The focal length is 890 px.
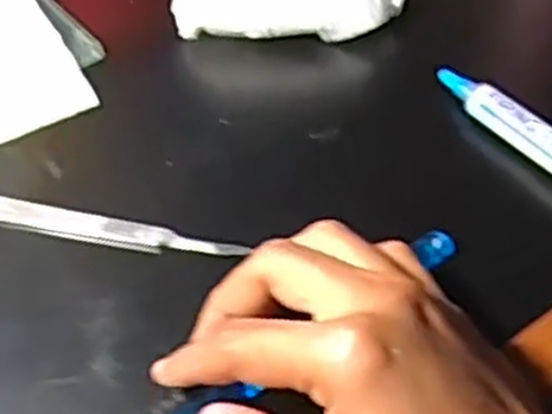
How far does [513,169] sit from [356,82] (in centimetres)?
10.3

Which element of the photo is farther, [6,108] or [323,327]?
[6,108]

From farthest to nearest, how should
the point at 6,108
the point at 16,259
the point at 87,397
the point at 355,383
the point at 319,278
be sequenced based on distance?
the point at 6,108, the point at 16,259, the point at 87,397, the point at 319,278, the point at 355,383

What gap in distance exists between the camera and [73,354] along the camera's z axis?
35.8cm

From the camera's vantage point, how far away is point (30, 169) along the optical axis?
1.387ft

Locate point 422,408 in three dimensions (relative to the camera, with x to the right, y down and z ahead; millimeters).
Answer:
(44, 60, 272)

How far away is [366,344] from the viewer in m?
0.275

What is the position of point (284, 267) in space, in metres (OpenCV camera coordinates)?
(0.003, 0.021, 0.315)

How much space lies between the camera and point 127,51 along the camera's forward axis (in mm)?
478

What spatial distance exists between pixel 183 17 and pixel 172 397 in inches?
8.55

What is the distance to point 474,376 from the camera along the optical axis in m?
0.287

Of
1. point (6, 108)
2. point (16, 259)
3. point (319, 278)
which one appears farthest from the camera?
point (6, 108)

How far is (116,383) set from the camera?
1.145 ft

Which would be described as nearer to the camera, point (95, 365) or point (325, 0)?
point (95, 365)

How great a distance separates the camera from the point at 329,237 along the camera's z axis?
331mm

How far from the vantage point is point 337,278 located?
1.001 ft

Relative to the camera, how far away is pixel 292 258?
31.5cm

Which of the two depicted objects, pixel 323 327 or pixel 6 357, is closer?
pixel 323 327

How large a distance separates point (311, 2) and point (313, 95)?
5.0 centimetres

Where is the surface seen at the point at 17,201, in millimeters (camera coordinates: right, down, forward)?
(-118, -3, 404)

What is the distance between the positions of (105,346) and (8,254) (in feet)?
0.211

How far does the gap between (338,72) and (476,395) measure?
24.0 cm

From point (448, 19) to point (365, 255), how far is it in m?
0.420
